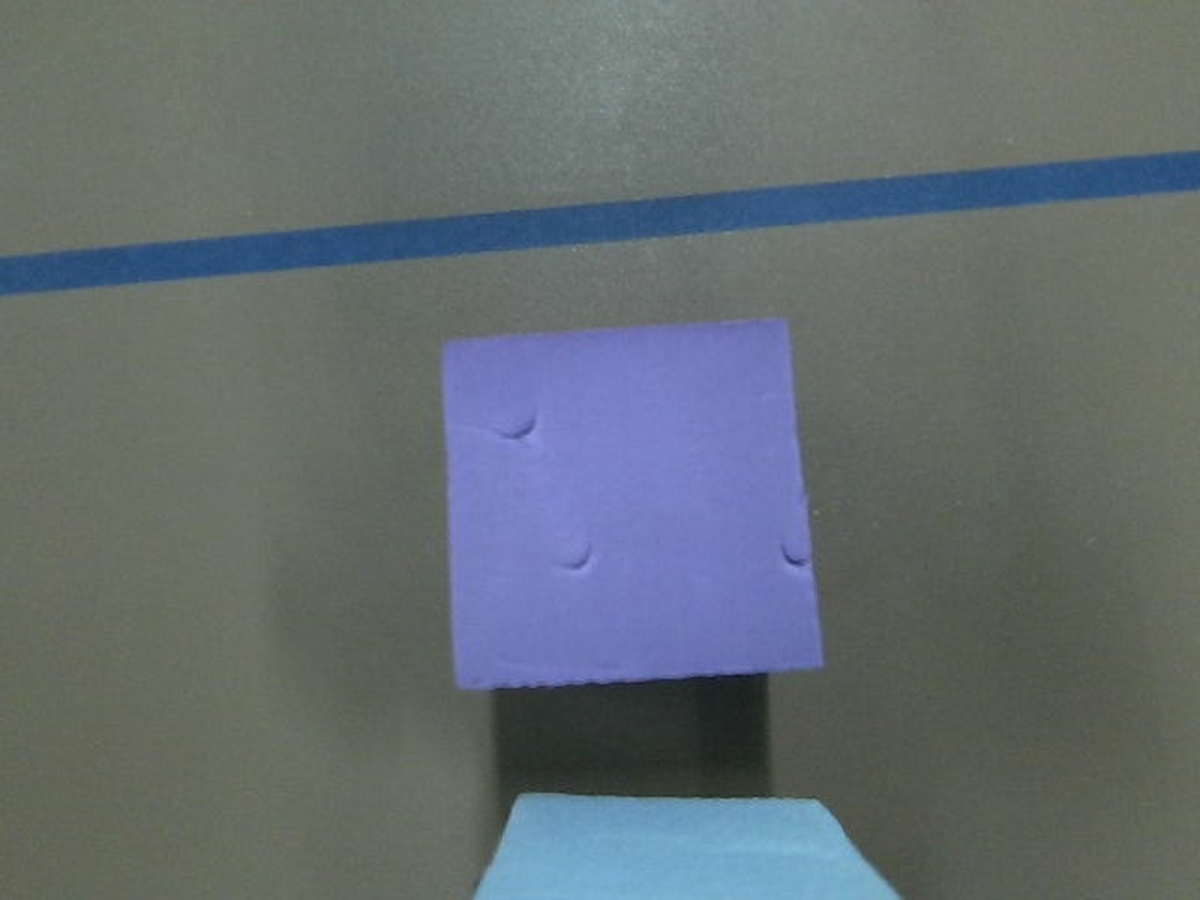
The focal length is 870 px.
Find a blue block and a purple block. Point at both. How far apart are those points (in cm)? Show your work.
Blue block: pixel (569, 848), depth: about 14.1 cm
Purple block: pixel (630, 544), depth: about 14.5 cm
Difference in the image plane: about 5.0 cm
Depth difference = 14.5 - 14.1 = 0.4 cm
Total distance = sqrt(difference in the image plane^2 + depth difference^2) = sqrt(5.0^2 + 0.4^2) = 5.0 cm
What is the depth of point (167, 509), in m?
0.21
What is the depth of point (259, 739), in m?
0.20
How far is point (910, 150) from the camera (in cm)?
21.4
